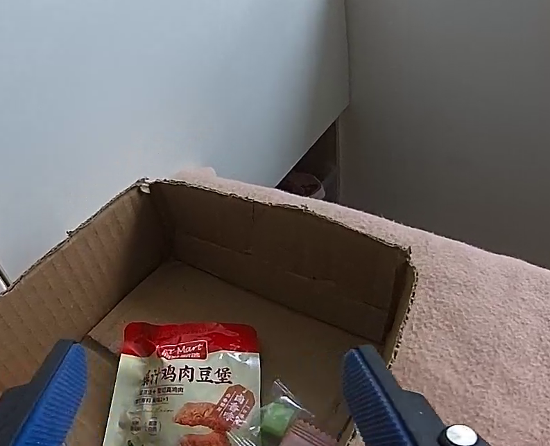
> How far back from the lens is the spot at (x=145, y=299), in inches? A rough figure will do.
10
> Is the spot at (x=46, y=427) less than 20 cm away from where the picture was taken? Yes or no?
Yes.
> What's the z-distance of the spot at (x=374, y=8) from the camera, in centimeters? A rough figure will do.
61
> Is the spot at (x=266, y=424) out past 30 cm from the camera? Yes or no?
No.
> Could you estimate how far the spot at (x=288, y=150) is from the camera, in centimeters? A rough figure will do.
57
